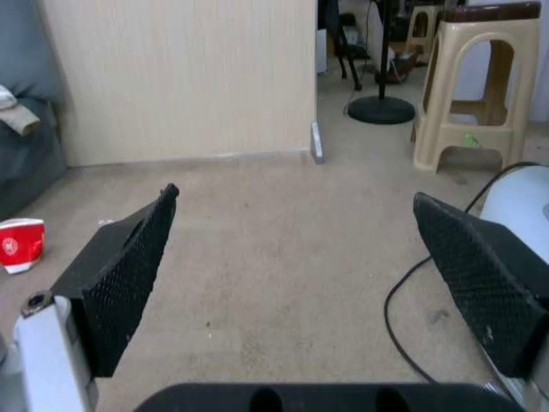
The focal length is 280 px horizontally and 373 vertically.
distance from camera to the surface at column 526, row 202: 480 mm.
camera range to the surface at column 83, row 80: 1185 mm.
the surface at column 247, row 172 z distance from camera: 1202 mm.
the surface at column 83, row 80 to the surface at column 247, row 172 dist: 770 mm.
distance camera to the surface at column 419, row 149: 1157 mm.
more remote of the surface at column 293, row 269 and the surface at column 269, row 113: The surface at column 269, row 113.
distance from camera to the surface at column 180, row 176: 1202 mm.
